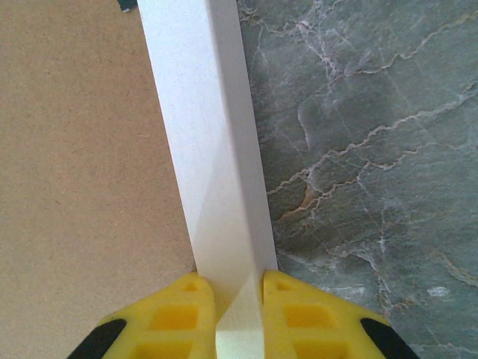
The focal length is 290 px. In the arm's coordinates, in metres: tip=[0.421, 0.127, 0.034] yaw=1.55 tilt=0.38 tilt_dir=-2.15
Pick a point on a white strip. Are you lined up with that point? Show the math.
White strip: at (193, 35)
Spot straight below the gripper: (243, 287)
Offset right in the image ~ -0.012 m
Offset up in the image ~ 0.073 m
Image right, in the arm's axes = (cos(yaw), sin(yaw)) = (cos(1.55), sin(1.55)) = (0.021, 1.000)
Image up, in the arm's axes = (-sin(yaw), cos(yaw)) = (-1.000, 0.021)
Move = offset right * image right + offset up * image up = -0.012 * (0.021, 1.000) + 0.073 * (-1.000, 0.021) = (-0.073, -0.010) m
Target = tip + move = (0.421, 0.127) + (-0.073, -0.010) = (0.348, 0.117) m
Distance to move = sqrt((-0.073)**2 + (-0.010)**2) = 0.074 m
Lined up (within 0.02 m)? 0.074 >= 0.02, so no
